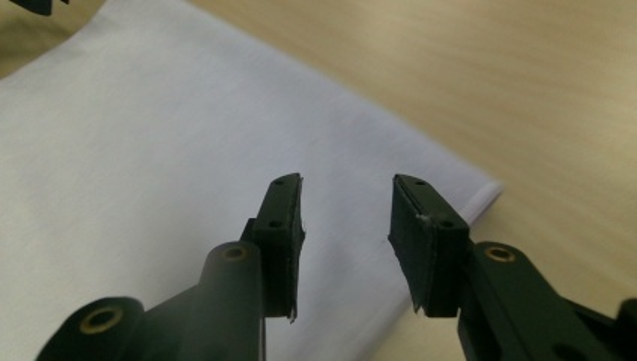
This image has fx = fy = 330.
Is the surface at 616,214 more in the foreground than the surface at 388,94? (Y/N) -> Y
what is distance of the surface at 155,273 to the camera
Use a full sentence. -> Relative to the camera, the surface at 155,273 sits at a depth of 0.177 metres.
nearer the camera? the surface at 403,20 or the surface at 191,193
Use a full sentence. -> Between the surface at 403,20 and the surface at 191,193, the one closer to the camera is the surface at 191,193.
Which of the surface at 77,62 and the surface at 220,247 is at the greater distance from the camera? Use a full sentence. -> From the camera's viewpoint, the farther of the surface at 77,62 and the surface at 220,247 is the surface at 77,62.
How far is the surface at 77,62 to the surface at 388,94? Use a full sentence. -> The real-world distance between the surface at 77,62 and the surface at 388,94 is approximately 0.276 metres.
